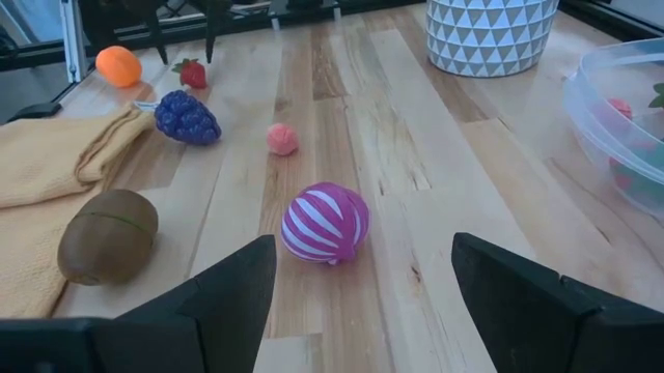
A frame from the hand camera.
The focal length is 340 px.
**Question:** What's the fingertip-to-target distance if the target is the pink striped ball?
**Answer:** 7.9 cm

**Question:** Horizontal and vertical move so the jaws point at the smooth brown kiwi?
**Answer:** left: 14.9 cm, down: 5.0 cm

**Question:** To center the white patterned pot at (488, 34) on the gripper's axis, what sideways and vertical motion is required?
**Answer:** right: 14.1 cm, up: 8.2 cm

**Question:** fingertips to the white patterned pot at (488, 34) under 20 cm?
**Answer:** no

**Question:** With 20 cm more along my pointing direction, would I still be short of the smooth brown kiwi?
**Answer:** no

